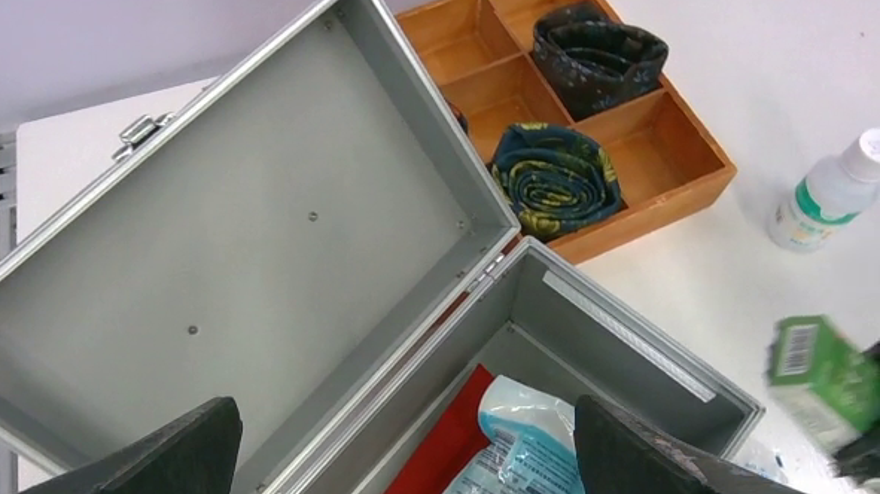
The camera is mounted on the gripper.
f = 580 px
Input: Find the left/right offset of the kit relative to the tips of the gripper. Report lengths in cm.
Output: 5.9cm to the left
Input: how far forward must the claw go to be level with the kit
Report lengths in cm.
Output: 15.3cm
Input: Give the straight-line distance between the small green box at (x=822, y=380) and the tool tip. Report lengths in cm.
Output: 14.4cm
